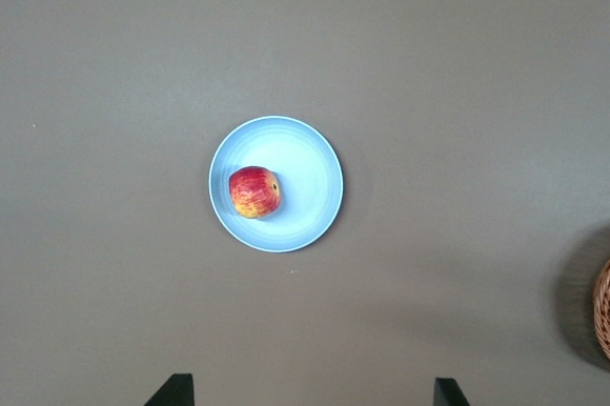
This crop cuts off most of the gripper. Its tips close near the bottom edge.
[INFO] the apple at pixel <253, 184> lateral side relative to the gripper: left
[INFO] Image-frame vertical shift to point the gripper at the apple at pixel <253, 184>: up
[INFO] the apple at pixel <253, 184> forward distance from tips along the tool axis: 0.399 m
